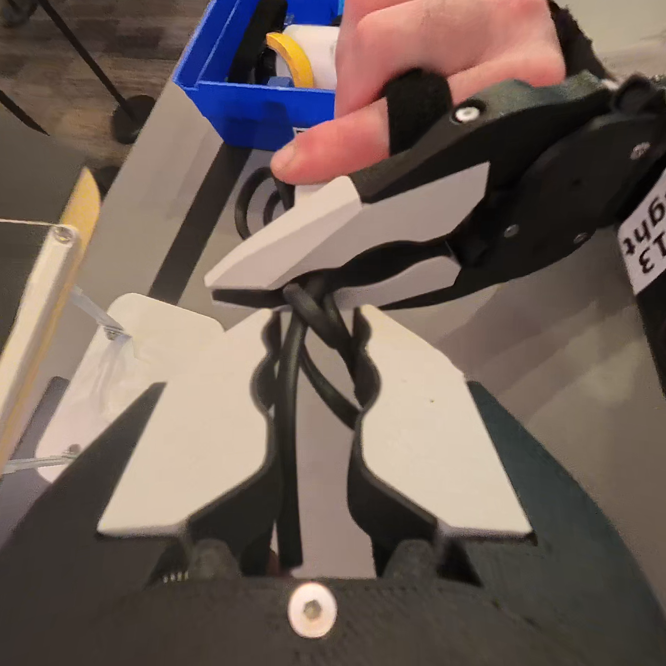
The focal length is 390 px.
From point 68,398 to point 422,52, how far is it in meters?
0.477

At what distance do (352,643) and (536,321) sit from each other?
365 millimetres

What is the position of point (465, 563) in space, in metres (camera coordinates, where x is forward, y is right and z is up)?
(0.059, 0.020, -0.035)

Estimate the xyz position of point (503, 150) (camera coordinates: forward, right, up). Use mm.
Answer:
(118, 50, 54)

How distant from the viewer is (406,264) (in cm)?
15.2

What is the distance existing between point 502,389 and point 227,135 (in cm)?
42.8

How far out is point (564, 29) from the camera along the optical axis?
141 mm

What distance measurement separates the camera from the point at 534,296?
36.6 centimetres

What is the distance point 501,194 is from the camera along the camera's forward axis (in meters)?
0.136

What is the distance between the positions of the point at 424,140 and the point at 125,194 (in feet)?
1.722

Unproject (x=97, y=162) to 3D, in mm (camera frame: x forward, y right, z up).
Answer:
(1656, -1029, 741)

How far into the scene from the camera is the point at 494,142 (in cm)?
11.5

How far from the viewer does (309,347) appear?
1.294 feet

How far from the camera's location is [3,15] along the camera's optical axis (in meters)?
2.174

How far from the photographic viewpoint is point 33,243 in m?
0.267

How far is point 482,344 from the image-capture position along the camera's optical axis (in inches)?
14.22

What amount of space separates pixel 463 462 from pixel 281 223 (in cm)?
9.4
